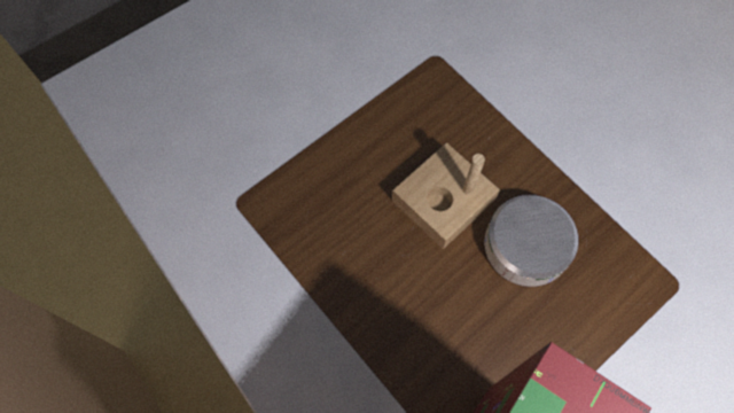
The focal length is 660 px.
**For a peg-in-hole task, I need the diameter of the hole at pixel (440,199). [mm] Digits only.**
26

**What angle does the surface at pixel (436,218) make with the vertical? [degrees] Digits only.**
90

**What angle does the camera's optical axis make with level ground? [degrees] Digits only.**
67

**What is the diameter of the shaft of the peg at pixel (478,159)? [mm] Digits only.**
11

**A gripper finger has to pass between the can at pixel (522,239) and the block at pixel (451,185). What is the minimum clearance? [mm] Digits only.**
13

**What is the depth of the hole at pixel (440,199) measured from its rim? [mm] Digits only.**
19

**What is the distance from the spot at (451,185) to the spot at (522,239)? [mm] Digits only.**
88

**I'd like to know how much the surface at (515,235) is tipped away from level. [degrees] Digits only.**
0

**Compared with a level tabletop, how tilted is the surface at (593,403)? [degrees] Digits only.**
0

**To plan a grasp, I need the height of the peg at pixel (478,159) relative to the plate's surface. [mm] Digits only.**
69

